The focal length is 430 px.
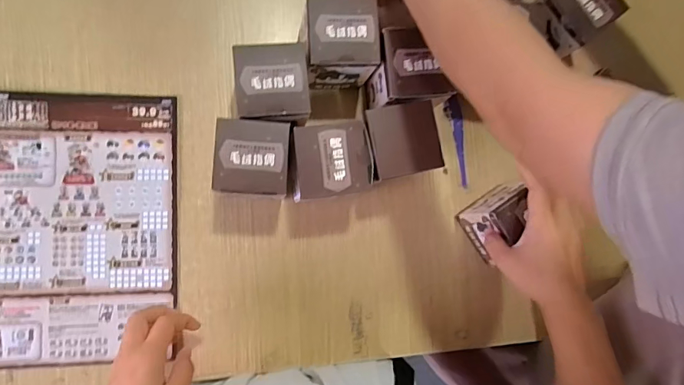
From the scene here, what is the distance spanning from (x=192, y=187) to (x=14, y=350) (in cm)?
25.2

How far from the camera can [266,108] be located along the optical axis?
1.344ft

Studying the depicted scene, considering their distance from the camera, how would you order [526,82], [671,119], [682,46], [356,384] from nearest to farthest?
1. [671,119]
2. [526,82]
3. [356,384]
4. [682,46]

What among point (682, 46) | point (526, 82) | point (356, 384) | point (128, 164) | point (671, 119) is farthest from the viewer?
point (682, 46)

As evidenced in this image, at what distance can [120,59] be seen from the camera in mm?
473

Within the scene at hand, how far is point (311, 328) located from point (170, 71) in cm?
33.7

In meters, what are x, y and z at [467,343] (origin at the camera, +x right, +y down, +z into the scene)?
(0.151, 0.185, 0.529)

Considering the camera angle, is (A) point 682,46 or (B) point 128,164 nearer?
(B) point 128,164

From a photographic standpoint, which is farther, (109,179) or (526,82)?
(109,179)

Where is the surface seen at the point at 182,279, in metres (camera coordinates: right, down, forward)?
(-0.181, 0.098, 0.470)

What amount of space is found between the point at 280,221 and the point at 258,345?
0.144m

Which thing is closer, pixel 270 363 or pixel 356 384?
pixel 356 384

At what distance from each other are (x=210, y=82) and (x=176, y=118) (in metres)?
0.058

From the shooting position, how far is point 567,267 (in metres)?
0.400

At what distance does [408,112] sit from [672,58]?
470mm

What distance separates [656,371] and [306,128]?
1.212 feet

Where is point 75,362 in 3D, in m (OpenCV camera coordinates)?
(-0.290, 0.184, 0.445)

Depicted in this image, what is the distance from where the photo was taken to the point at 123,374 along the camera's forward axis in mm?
339

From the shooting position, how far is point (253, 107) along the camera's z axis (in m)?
0.407

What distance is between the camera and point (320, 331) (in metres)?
0.496

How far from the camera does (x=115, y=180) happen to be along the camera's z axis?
0.463 meters

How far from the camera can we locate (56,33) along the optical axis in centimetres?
46.2

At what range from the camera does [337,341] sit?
498mm
